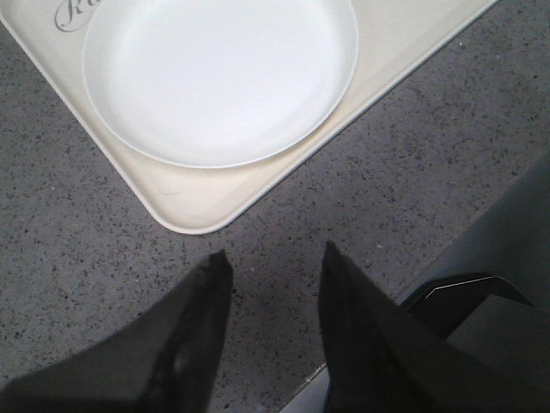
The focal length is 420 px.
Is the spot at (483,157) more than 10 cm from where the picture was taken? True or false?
true
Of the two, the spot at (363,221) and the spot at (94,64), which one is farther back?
The spot at (94,64) is the farther one.
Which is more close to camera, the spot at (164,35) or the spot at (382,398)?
The spot at (382,398), I think.
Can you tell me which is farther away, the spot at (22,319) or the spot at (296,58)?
That's the spot at (296,58).
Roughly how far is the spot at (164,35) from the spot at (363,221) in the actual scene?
Looks like 19.8 cm.
